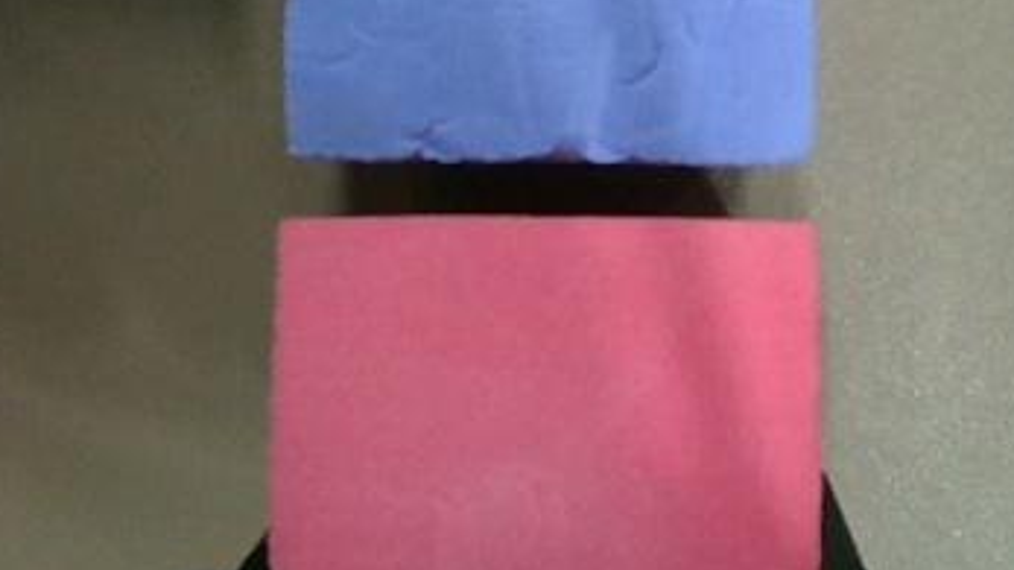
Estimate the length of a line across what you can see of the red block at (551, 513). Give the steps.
Actual size ≈ 5.8 cm
Opposite edges: (269, 511), (819, 516)
Size in the image = sqrt((819 - 269)^2 + (516 - 511)^2) = 550 px
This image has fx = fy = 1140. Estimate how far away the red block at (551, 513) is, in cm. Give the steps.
Depth = focal length * actual size / size in the image = 1140 * 5.8 / 550 = 12.0 cm
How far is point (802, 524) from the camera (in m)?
0.12
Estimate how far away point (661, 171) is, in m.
0.18
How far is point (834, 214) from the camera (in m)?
0.18
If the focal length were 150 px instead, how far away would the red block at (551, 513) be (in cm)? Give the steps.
Depth = focal length * actual size / size in the image = 150 * 5.8 / 550 = 1.6 cm
